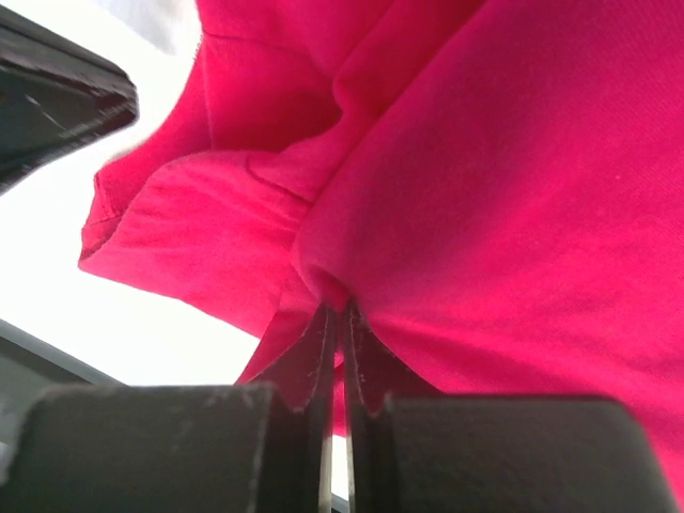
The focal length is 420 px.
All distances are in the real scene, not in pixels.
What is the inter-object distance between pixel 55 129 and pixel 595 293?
14.8 cm

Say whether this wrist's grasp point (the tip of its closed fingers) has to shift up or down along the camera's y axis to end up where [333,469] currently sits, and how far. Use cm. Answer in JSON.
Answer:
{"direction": "down", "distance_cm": 10.5}

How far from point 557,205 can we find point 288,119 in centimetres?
7.8

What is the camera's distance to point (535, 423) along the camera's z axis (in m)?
0.032

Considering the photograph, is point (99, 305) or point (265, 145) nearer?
point (265, 145)

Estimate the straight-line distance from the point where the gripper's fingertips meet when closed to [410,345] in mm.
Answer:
28

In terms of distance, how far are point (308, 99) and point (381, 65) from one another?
2.4cm

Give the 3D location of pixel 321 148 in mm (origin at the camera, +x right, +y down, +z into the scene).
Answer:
(-6, -30, 110)

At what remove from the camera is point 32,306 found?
8.74 inches

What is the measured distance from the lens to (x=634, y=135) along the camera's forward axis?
0.308 ft

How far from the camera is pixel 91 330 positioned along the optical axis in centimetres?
22.3

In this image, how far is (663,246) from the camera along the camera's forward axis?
0.347ft

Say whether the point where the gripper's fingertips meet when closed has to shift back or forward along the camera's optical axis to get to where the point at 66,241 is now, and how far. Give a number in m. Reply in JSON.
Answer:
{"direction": "forward", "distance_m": 0.036}

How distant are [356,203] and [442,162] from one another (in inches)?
0.98

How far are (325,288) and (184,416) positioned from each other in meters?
0.101

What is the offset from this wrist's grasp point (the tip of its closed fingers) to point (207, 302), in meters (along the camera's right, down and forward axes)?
(-0.057, 0.000, 0.029)

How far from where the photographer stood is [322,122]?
4.67 inches

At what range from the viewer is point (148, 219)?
140 mm

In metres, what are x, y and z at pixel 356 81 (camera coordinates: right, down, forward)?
(0.003, -0.046, 0.105)

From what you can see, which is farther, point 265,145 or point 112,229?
point 112,229

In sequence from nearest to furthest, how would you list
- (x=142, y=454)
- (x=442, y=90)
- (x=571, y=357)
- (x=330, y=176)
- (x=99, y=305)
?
(x=142, y=454)
(x=442, y=90)
(x=330, y=176)
(x=571, y=357)
(x=99, y=305)

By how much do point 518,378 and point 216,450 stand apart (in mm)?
138

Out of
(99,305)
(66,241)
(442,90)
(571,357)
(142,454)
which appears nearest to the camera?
(142,454)

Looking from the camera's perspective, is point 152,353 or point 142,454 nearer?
point 142,454

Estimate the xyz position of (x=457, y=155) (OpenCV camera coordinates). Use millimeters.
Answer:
(28, -26, 102)

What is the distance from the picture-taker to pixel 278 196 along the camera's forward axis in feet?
0.398

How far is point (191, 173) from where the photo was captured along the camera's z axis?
0.401ft
